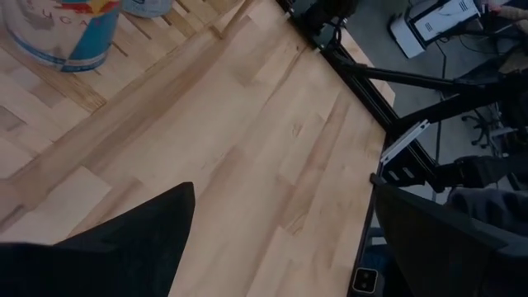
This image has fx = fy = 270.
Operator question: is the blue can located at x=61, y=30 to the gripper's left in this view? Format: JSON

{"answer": true}

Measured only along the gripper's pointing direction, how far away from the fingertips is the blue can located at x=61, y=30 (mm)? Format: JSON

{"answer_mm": 52}

